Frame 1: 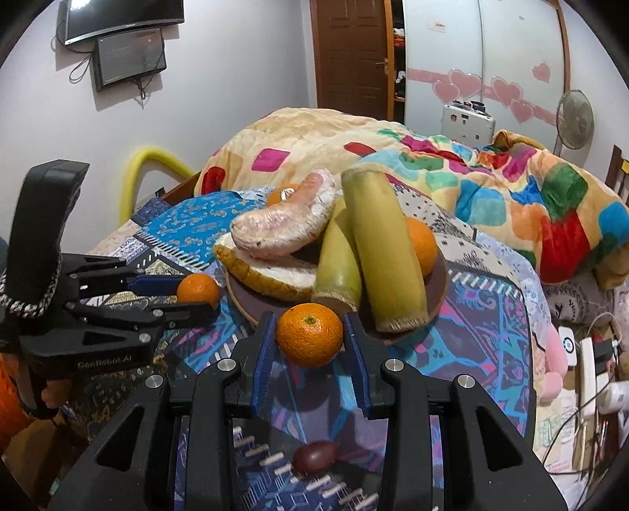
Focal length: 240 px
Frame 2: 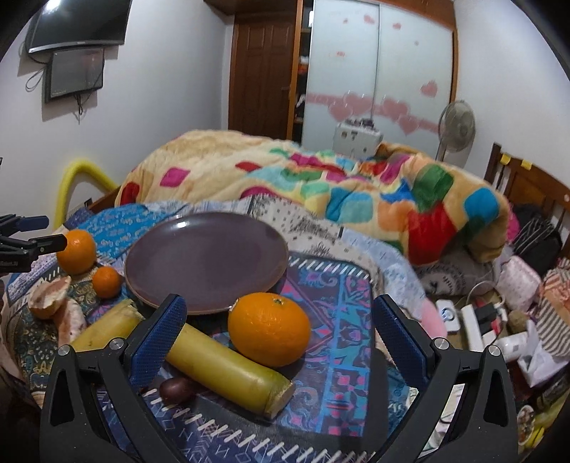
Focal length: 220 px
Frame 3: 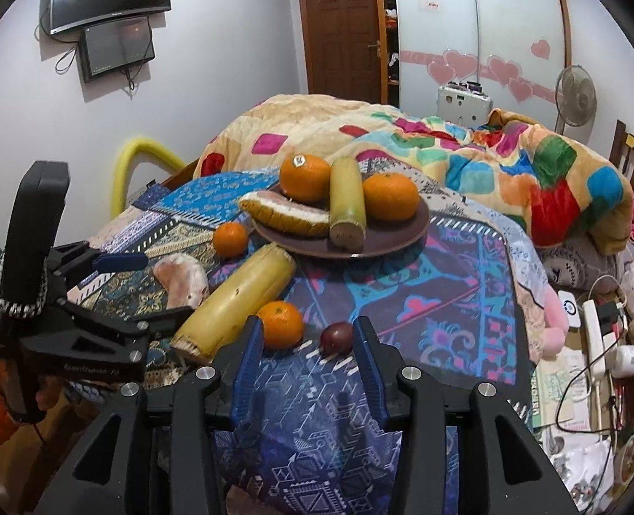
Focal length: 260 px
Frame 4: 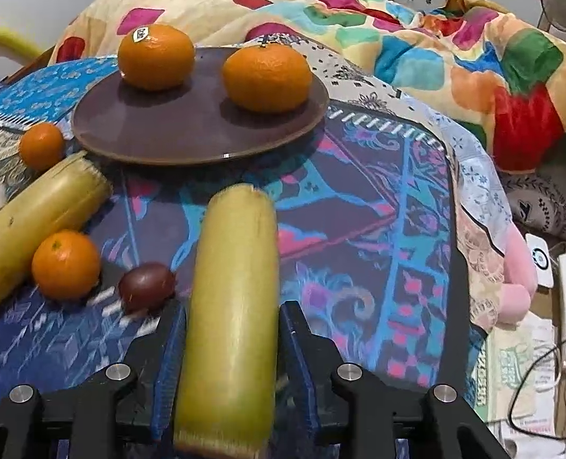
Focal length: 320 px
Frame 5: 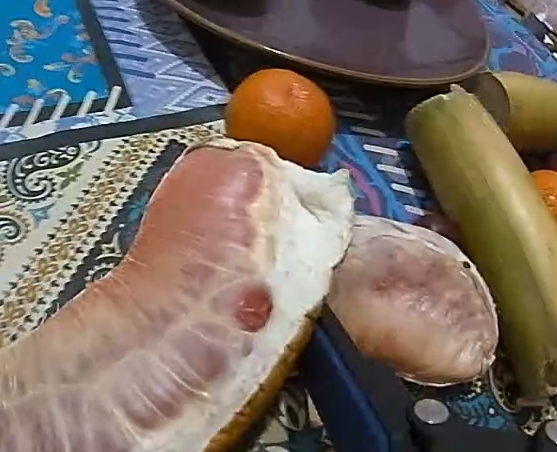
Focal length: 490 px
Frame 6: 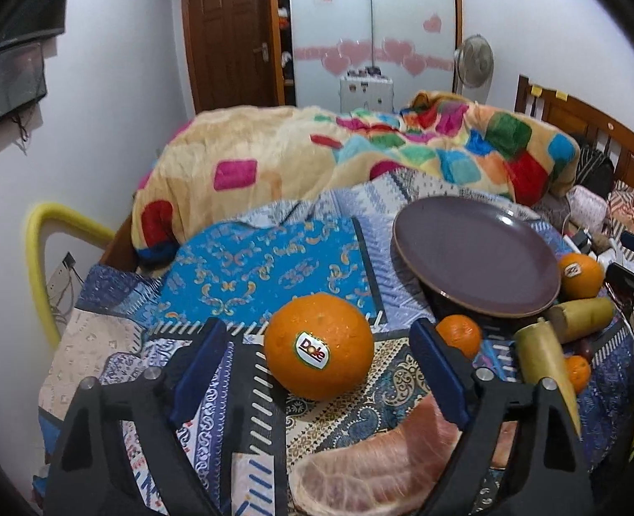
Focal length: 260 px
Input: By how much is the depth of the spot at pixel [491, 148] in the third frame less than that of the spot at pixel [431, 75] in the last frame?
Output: 82.5cm.
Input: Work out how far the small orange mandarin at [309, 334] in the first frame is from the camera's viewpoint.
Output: Approx. 10.4cm.
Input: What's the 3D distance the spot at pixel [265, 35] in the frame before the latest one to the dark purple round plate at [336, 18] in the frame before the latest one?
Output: Approx. 5.4cm.
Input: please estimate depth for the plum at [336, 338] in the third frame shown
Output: Approx. 16.1cm.
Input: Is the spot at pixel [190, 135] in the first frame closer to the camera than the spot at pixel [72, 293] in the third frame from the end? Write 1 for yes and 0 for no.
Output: 0
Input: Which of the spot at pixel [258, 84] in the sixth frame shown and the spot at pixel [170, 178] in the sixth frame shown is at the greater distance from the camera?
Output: The spot at pixel [258, 84] in the sixth frame shown.
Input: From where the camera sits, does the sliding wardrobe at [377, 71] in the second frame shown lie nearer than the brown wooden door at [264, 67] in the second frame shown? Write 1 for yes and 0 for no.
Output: 1
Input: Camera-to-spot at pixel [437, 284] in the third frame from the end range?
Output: Approx. 15.5cm.
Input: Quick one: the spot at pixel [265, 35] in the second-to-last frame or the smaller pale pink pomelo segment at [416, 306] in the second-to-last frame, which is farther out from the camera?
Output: The spot at pixel [265, 35] in the second-to-last frame.
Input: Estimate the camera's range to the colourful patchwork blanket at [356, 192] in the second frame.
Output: Approx. 56.0cm.
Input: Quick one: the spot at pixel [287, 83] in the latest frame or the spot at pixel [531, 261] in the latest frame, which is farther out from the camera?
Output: The spot at pixel [287, 83] in the latest frame.
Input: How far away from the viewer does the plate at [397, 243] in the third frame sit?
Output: Approx. 22.6cm.
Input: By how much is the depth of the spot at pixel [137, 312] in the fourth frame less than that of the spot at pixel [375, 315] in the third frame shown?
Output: 5.9cm.
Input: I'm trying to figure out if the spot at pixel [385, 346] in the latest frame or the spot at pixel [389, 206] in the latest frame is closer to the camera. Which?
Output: The spot at pixel [385, 346] in the latest frame.
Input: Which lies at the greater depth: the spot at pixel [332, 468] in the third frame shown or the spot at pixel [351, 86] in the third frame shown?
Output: The spot at pixel [351, 86] in the third frame shown.
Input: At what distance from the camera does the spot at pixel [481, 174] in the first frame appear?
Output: Approx. 44.4cm.
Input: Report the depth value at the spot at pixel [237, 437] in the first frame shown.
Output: Approx. 11.2cm.
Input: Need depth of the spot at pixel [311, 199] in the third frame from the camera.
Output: Approx. 29.5cm.
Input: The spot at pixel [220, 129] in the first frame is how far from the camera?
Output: Approx. 142.6cm.
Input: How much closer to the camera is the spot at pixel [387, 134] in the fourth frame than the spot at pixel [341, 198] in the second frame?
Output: 30.2cm.
